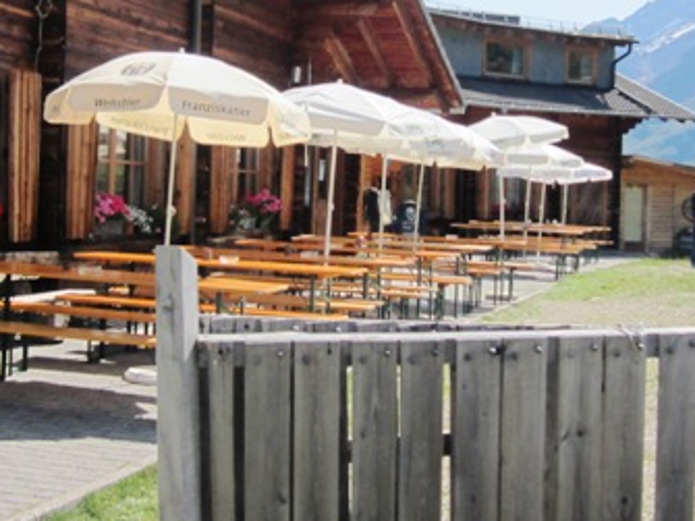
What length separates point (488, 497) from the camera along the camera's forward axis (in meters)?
3.55

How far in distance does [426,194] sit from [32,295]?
1943 centimetres

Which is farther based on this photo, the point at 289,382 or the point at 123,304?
the point at 123,304

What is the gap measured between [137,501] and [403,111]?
22.5 ft

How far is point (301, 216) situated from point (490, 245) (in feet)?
8.86

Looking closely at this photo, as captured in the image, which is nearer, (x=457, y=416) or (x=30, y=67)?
(x=457, y=416)

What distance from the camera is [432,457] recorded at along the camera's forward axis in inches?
139

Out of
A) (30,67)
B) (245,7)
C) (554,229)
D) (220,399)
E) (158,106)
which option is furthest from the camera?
(554,229)

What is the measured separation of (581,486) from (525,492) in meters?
0.17

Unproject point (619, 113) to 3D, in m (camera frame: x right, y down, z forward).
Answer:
(7.18, -3.90, 31.40)

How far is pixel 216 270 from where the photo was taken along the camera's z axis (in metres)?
11.7

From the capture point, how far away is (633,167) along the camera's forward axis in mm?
34500

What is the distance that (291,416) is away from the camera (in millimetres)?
3491

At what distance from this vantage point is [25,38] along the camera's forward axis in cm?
1058

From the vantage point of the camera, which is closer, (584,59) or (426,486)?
(426,486)

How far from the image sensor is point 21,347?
30.7 ft

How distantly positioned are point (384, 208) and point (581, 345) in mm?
13703

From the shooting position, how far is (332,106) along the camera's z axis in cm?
1044

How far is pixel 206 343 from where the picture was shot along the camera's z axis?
11.4 ft

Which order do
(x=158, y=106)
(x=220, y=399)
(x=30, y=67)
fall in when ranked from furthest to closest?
(x=30, y=67) → (x=158, y=106) → (x=220, y=399)

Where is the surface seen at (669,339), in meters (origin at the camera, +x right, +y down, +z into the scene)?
(0.96, 0.23, 3.60)

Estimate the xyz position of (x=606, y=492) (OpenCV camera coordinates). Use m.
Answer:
(0.77, 0.69, 3.61)

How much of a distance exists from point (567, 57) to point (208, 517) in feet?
105
